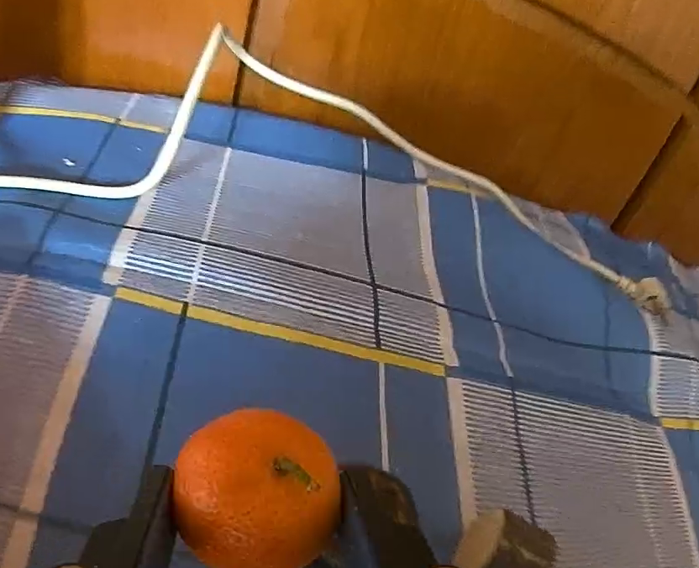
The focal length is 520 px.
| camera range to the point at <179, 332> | 218 mm |
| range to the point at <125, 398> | 185 mm |
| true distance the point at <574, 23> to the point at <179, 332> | 388 mm |
